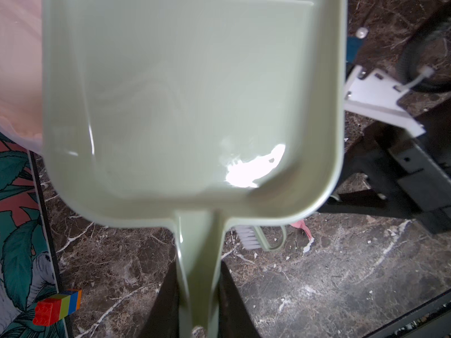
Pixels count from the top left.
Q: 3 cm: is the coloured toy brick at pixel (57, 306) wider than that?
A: Yes
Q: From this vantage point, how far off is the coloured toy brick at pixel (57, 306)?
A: About 338 mm
